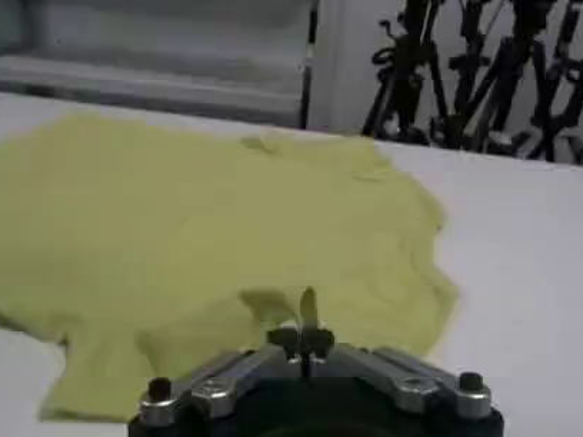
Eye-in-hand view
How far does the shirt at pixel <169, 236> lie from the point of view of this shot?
401 mm

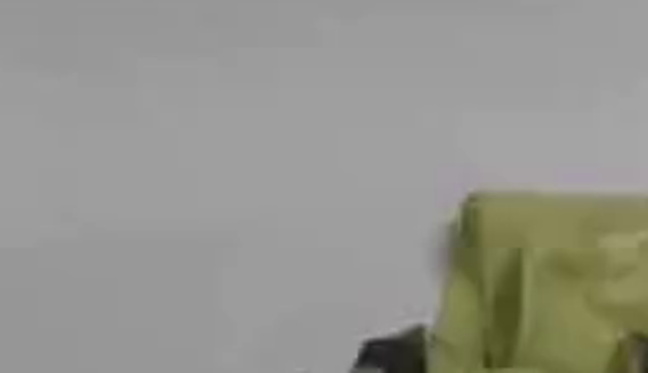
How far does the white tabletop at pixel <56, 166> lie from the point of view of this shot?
313 mm

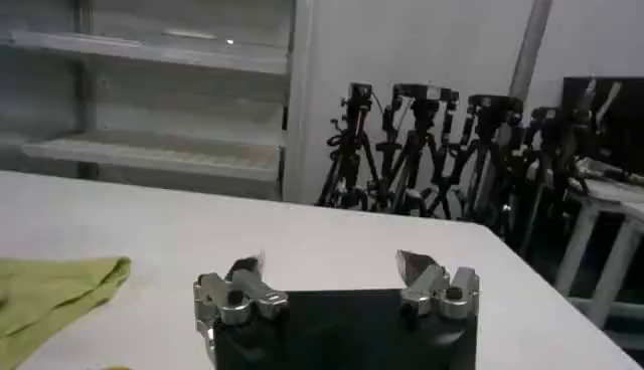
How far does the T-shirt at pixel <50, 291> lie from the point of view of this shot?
368 mm

